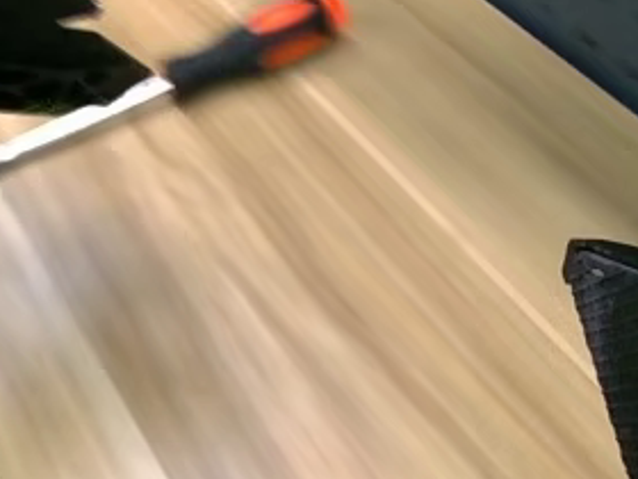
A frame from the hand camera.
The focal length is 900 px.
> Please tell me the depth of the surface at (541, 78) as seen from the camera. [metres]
Around 0.409 metres
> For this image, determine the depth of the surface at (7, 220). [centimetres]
Around 36.1 centimetres
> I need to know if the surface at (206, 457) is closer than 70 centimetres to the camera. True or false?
True
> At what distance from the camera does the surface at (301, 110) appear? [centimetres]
Around 39.8 centimetres
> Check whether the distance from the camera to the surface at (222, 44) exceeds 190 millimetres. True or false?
True
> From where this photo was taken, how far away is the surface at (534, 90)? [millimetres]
Around 405 millimetres
